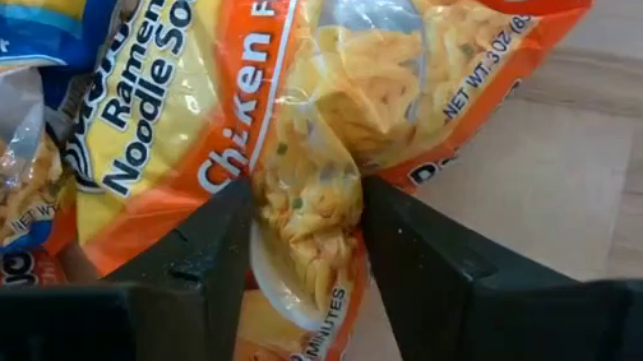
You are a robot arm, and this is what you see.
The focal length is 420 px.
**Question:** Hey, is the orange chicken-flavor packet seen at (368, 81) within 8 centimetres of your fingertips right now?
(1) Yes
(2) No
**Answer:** 1

